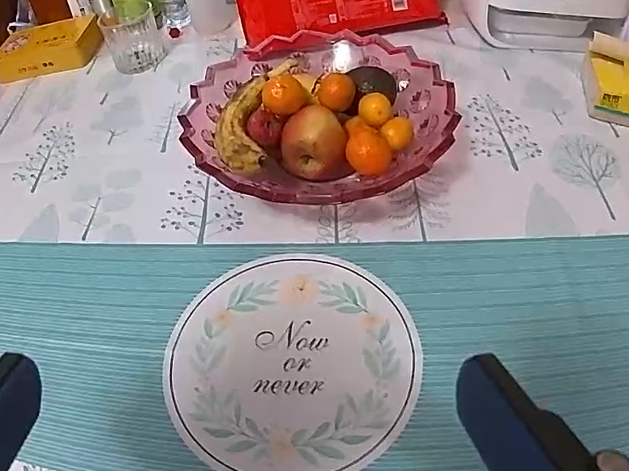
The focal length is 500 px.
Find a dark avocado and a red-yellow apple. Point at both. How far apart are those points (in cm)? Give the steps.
Dark avocado: pixel (369, 78), depth: about 48.7 cm
Red-yellow apple: pixel (312, 142), depth: about 44.6 cm
Difference in the image plane: about 9.8 cm
Depth difference = 48.7 - 44.6 = 4.1 cm
Straight-line distance = sqrt(difference in the image plane^2 + depth difference^2) = sqrt(9.8^2 + 4.1^2) = 10.6 cm
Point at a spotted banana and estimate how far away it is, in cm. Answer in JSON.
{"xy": [235, 133], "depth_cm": 45.8}
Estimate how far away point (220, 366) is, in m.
0.381
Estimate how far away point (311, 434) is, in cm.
33.3
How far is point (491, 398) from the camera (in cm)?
9.3
